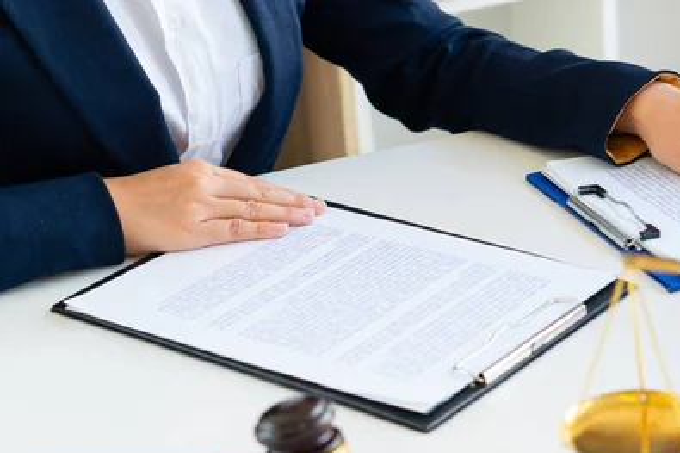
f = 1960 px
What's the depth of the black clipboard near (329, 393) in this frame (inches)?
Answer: 45
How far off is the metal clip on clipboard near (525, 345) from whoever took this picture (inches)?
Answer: 46
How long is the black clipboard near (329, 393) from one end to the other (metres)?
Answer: 0.32
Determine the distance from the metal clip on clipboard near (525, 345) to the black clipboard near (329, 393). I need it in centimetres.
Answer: 12
